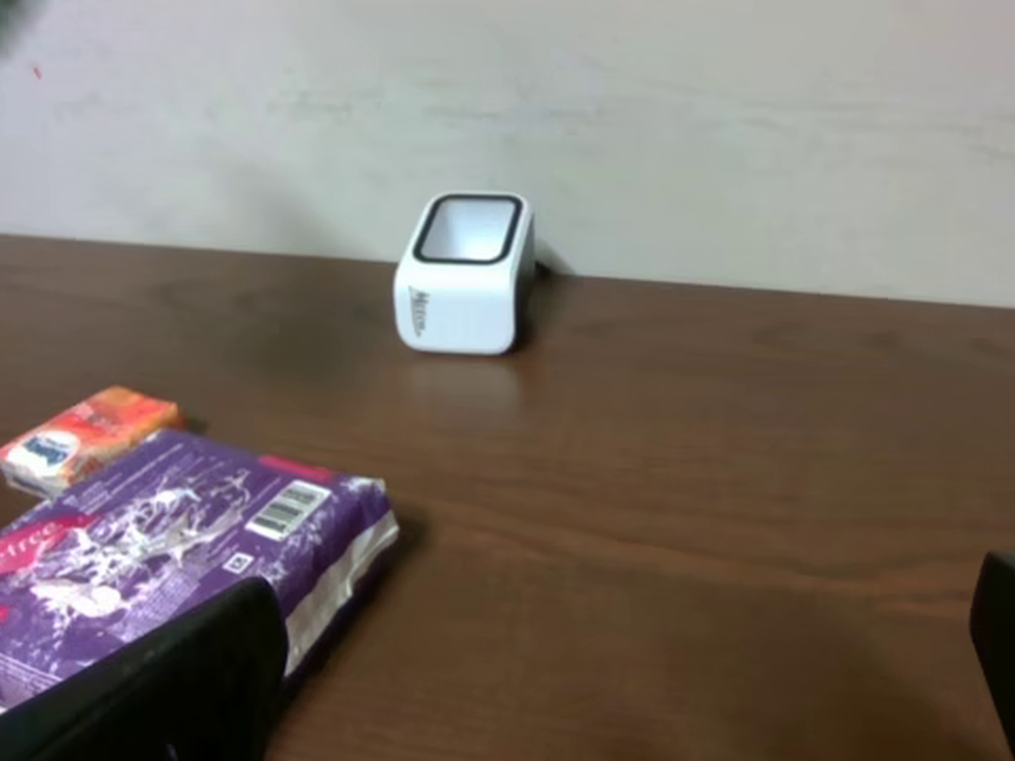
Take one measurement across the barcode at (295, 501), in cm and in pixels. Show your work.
Real span ≈ 2.8 cm
Endpoints: (262, 535), (313, 484)
Apparent span = sqrt((313 - 262)^2 + (535 - 484)^2) = 72 px
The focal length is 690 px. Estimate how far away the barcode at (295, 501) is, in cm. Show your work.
Depth = focal length * real span / apparent span = 690 * 2.8 / 72 = 26.8 cm
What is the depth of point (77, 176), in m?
0.674
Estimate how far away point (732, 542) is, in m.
0.337
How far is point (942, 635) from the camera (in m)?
0.289
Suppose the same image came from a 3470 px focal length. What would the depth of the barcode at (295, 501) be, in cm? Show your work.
Depth = focal length * real span / apparent span = 3470 * 2.8 / 72 = 134.9 cm
